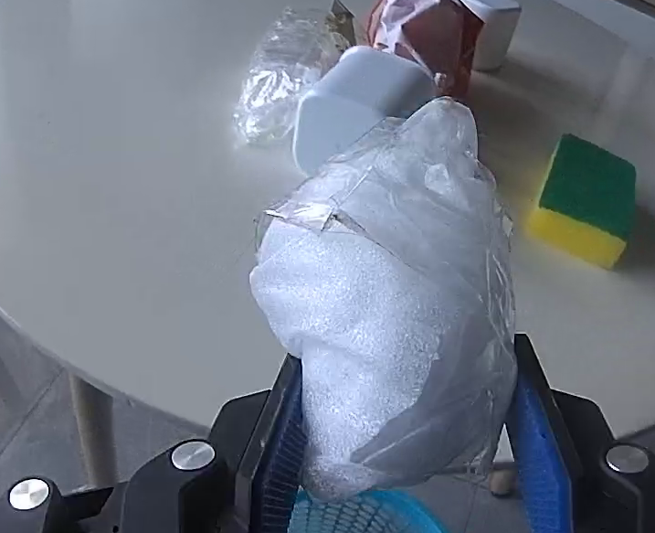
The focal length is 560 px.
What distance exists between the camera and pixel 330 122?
26.6 cm

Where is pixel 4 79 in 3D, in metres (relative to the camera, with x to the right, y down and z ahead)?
(-0.229, -0.121, 0.327)

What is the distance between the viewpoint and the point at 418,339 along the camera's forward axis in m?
0.094

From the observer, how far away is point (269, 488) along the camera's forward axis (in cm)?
8.0

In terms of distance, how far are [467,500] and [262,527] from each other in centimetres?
95.2

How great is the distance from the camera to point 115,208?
0.260 meters

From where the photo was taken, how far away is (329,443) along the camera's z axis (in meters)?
0.096

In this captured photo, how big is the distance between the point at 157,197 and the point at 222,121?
0.262 feet

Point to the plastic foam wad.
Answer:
(393, 309)

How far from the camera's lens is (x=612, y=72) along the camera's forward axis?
1.697 ft

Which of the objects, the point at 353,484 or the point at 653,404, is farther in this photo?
the point at 653,404

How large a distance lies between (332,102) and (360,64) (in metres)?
0.032

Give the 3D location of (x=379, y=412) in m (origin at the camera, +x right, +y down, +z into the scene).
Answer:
(0.008, 0.024, 0.090)

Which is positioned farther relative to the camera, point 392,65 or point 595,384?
point 392,65

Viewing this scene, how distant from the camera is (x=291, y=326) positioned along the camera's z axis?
0.111 m

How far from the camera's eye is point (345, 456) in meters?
0.094

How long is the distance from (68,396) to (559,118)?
0.926m

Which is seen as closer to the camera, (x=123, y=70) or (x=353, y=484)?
(x=353, y=484)

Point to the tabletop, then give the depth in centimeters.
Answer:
(55, 126), 29.9 centimeters
